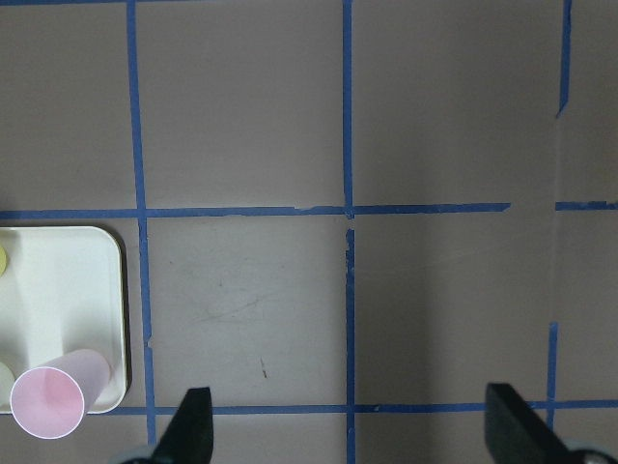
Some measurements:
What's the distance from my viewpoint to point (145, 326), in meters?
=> 0.532 m
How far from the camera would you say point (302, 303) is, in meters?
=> 0.528 m
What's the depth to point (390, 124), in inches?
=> 19.9 in
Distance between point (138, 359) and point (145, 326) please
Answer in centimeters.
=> 4.2 cm
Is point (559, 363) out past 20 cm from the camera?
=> Yes
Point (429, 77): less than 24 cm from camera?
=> No
